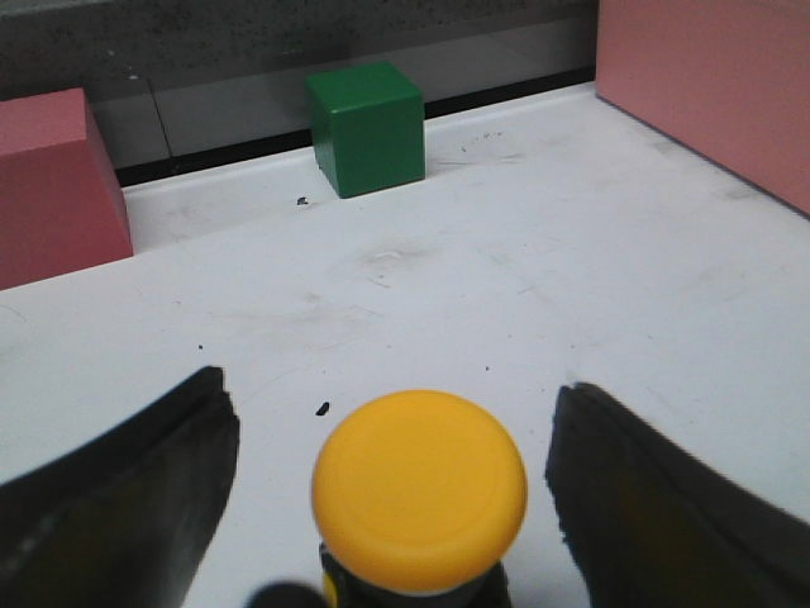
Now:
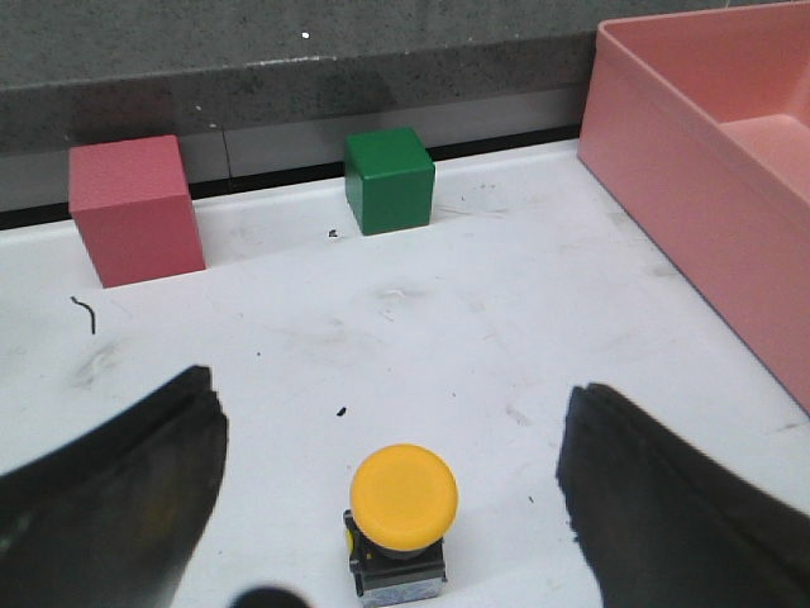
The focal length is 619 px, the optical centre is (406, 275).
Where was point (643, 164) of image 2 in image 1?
[688, 65]
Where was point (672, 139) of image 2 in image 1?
[725, 14]
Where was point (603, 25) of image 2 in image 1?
out of view
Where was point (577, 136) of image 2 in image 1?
[592, 75]
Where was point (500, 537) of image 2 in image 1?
hidden
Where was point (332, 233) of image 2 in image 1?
[301, 201]
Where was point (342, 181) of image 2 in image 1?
[311, 150]
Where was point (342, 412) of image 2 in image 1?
[324, 409]
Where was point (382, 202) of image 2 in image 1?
[360, 147]
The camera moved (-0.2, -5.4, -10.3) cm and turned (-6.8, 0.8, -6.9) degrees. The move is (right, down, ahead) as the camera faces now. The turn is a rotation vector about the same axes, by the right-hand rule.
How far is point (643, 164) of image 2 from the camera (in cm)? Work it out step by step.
Same point in image 1: (688, 65)
Lens distortion: small
Without the rotation = (688, 65) rotated by (6.8, -0.8, 6.9) degrees = (719, 18)
Shift in y = 18 - 164 = -146 px
Pixels from centre = 18 - 275 = -257 px
Depth = (focal length × move down - pixels from centre × move ahead) / shift = (619 × (-5.4) - (-257) × (-10.3)) / (-146) = (-3342.6 - 2647.1) / (-146) = -5989.7 / (-146) = 41.0 cm
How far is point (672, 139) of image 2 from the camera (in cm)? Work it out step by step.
Same point in image 1: (725, 14)
Lens distortion: small
Without the rotation = (725, 14) rotated by (6.8, -0.8, 6.9) degrees = (766, -32)
Shift in y = -32 - 139 = -171 px
Pixels from centre = -32 - 275 = -307 px
Depth = (focal length × move down - pixels from centre × move ahead) / shift = (619 × (-5.4) - (-307) × (-10.3)) / (-171) = (-3342.6 - 3162.1) / (-171) = -6504.7 / (-171) = 38.0 cm
